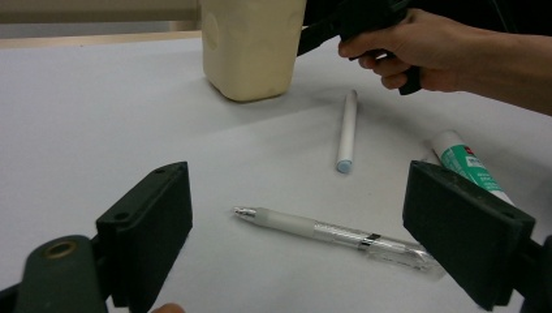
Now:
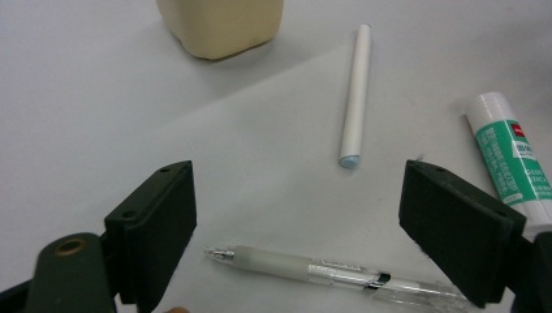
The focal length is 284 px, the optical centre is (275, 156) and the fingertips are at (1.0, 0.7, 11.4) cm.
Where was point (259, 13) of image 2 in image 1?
[278, 70]
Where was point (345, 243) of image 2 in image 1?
[343, 218]
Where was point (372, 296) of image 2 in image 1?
[368, 255]
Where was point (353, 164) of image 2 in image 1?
[347, 170]
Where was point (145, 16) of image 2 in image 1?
[191, 75]
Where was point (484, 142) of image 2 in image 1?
[447, 161]
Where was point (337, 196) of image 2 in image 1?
[336, 189]
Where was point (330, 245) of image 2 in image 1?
[331, 218]
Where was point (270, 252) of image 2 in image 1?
[283, 213]
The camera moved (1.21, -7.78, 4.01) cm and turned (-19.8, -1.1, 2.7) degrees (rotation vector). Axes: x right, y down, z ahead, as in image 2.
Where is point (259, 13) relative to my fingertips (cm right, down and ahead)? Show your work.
Match in image 1: (278, 70)
Lens distortion: small
Without the rotation = (278, 70) rotated by (19.8, 1.1, -2.7) degrees = (277, -55)
Disparity in y = -55 - 13 = -68 px
Pixels from centre = -55 - 156 = -211 px
Depth = (focal length * move down - pixels from centre * move ahead) / disparity = (284 * (-7.78) - (-211) * 4.01) / (-68) = (-2209.52 - (-846.11)) / (-68) = -1363.41 / (-68) = 20.1 cm
Right of the camera = (x - centre x) * depth / focal length = (259 - 275) * 20.1 / 284 = -1.1 cm
Down from the camera = (y - centre y) * depth / focal length = (13 - 156) * 20.1 / 284 = -10.1 cm
From the fingertips = (right, down, depth) - fingertips = (-1.1, -10.1, 20.1) - (1.0, 0.7, 11.4) = (-2.1, -10.8, 8.7) cm
Would the fingertips close on that exact spot? no
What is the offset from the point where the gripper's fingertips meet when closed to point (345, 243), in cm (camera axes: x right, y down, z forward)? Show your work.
Match in image 1: (343, 218)
Lens distortion: small
Without the rotation = (343, 218) rotated by (19.8, 1.1, -2.7) degrees = (348, 115)
Disparity in y = 115 - 243 = -128 px
Pixels from centre = 115 - 156 = -41 px
Depth = (focal length * move down - pixels from centre * move ahead) / disparity = (284 * (-7.78) - (-41) * 4.01) / (-128) = (-2209.52 - (-164.41)) / (-128) = -2045.11 / (-128) = 16.0 cm
Right of the camera = (x - centre x) * depth / focal length = (345 - 275) * 16.0 / 284 = 3.9 cm
Down from the camera = (y - centre y) * depth / focal length = (243 - 156) * 16.0 / 284 = 4.9 cm
From the fingertips = (right, down, depth) - fingertips = (3.9, 4.9, 16.0) - (1.0, 0.7, 11.4) = (2.9, 4.2, 4.6) cm
Would the fingertips close on that exact spot? no
